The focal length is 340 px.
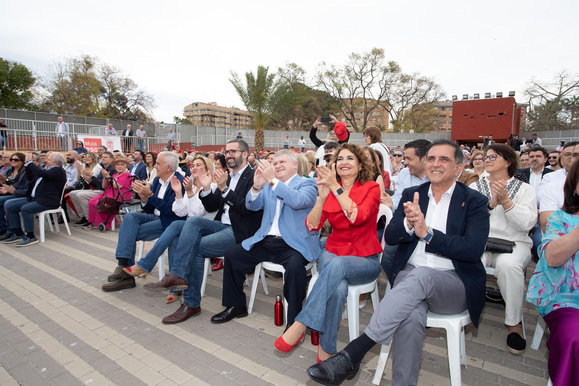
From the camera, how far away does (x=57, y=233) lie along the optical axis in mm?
6633

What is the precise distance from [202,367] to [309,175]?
2.33m

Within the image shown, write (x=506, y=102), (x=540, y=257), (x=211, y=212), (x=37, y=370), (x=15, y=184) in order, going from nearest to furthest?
1. (x=540, y=257)
2. (x=37, y=370)
3. (x=211, y=212)
4. (x=15, y=184)
5. (x=506, y=102)

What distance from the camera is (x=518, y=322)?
2.72 meters

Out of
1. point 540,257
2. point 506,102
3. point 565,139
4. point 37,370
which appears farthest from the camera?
point 506,102

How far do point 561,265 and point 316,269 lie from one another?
80.9 inches

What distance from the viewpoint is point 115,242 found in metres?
6.08

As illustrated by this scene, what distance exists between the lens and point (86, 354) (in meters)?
2.72

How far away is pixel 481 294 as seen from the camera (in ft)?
7.41

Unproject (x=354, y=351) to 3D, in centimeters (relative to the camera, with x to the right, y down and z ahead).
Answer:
(42, 102, 215)

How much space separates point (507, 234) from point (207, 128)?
2265 cm

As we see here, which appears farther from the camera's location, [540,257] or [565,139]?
[565,139]

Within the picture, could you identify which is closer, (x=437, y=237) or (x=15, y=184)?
(x=437, y=237)

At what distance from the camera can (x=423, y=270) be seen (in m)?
2.29

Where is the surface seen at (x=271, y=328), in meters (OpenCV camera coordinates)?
(-0.17, 1.26, 3.13)

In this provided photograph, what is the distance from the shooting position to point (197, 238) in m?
3.44

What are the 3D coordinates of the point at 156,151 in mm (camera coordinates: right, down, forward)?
(-6747, -2110, 16969)

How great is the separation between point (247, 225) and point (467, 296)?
6.86 feet

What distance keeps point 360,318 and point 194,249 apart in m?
1.81

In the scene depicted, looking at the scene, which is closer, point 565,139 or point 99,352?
point 99,352

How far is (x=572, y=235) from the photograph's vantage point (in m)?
1.84

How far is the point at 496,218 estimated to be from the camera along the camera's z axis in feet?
10.3

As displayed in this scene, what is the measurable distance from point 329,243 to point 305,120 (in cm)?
3824
